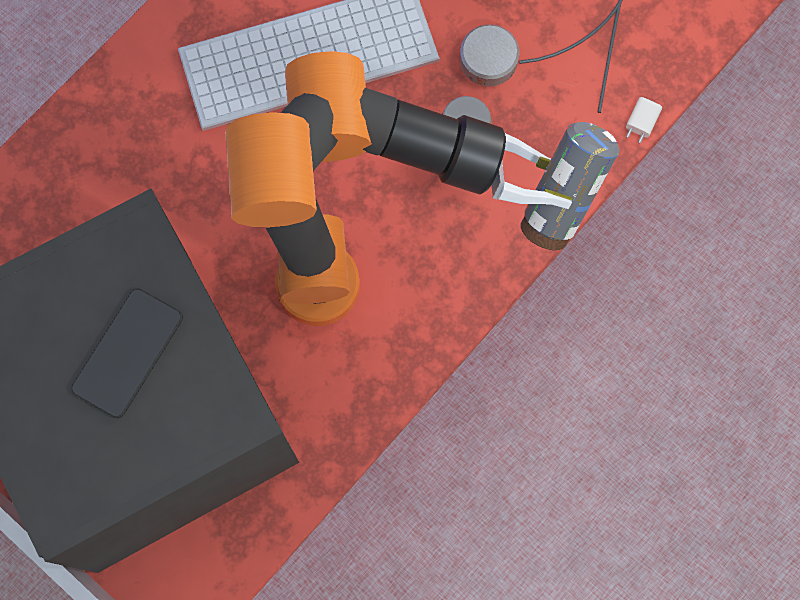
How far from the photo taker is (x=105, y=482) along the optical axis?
5.219ft

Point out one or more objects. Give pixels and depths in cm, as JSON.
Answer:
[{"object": "keyboard", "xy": [265, 50], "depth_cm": 201.1}, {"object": "plug", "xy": [643, 118], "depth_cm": 198.0}]

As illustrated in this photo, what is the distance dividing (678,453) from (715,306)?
306 millimetres

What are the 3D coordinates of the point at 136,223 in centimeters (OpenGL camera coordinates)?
(-31.6, 9.2, -166.4)

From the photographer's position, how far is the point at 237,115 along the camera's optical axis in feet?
6.520

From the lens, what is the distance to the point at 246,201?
1.409m

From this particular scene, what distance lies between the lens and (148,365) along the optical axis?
1.614 meters

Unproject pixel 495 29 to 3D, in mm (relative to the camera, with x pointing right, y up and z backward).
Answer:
(138, 390, -1997)

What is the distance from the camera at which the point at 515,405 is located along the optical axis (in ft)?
8.881

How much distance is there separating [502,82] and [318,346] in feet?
1.537

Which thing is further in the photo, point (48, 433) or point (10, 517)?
point (10, 517)

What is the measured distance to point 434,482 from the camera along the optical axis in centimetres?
267.1

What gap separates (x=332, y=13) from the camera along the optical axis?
2022mm

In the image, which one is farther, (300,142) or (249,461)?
(249,461)

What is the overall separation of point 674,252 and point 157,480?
1.481 m

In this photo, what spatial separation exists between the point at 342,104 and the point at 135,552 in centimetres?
71.5

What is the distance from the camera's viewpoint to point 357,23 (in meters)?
2.018
